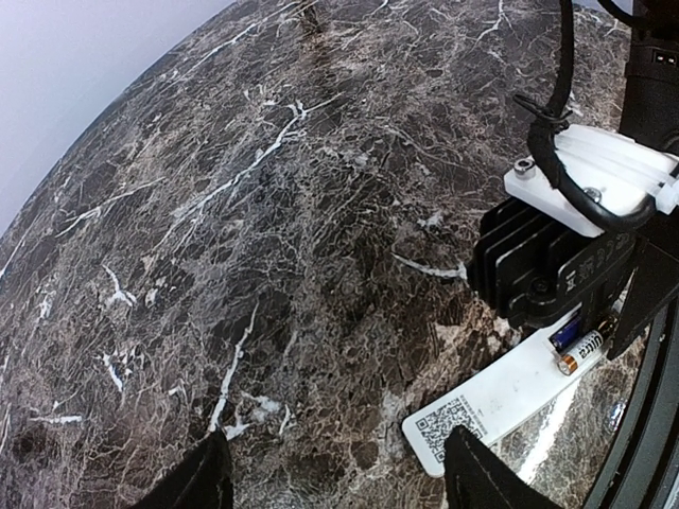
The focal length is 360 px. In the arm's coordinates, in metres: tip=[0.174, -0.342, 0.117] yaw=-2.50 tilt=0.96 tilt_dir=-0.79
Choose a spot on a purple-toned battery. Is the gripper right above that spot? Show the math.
Purple-toned battery: at (564, 338)
Where the gripper would land: (376, 447)
Error right in the image ≈ 0.109 m
Error up in the image ≈ 0.042 m
Image right, in the arm's axes = (cos(yaw), sin(yaw)) = (cos(-2.50), sin(-2.50)) = (-0.801, -0.598)
Image up, in the arm's axes = (-sin(yaw), cos(yaw)) = (0.598, -0.801)
Move = error right × image right + error up × image up = 0.109 × (-0.801, -0.598) + 0.042 × (0.598, -0.801) = (-0.062, -0.099) m
New position = tip + move = (0.174, -0.342) + (-0.062, -0.099) = (0.112, -0.441) m
Distance to move = √((-0.062)² + (-0.099)²) = 0.117 m
Lined up (within 0.02 m)? 0.117 ≥ 0.02, so no
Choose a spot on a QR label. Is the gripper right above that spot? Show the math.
QR label: at (437, 424)
Where the gripper would land: (376, 447)
Error right in the image ≈ 0.034 m
Error up in the image ≈ 0.008 m
Image right, in the arm's axes = (cos(yaw), sin(yaw)) = (cos(-2.50), sin(-2.50)) = (-0.801, -0.598)
Image up, in the arm's axes = (-sin(yaw), cos(yaw)) = (0.598, -0.801)
Move = error right × image right + error up × image up = 0.034 × (-0.801, -0.598) + 0.008 × (0.598, -0.801) = (-0.022, -0.027) m
New position = tip + move = (0.174, -0.342) + (-0.022, -0.027) = (0.152, -0.369) m
Distance to move = √((-0.022)² + (-0.027)²) = 0.035 m
Lined up (within 0.02 m)? 0.035 ≥ 0.02, so no
